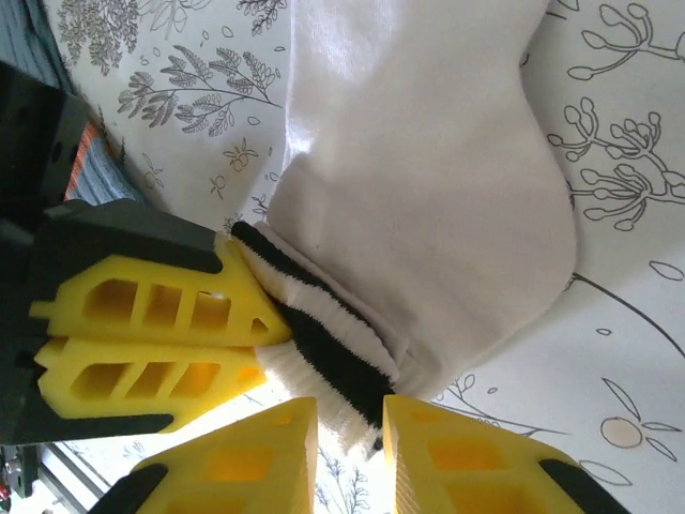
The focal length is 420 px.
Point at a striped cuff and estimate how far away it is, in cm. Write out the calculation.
Pixel: (336, 361)
Opposite edges: (268, 373), (345, 301)
Apparent size = √((345 - 268)² + (373 - 301)²) = 105 px
Physical size ≈ 3.1 cm
Distance from the camera = focal length · physical size / apparent size = 420 · 3.1 / 105 = 12.4 cm
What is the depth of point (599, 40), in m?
0.095
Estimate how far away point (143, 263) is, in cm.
9.5
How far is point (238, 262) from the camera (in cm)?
11.1
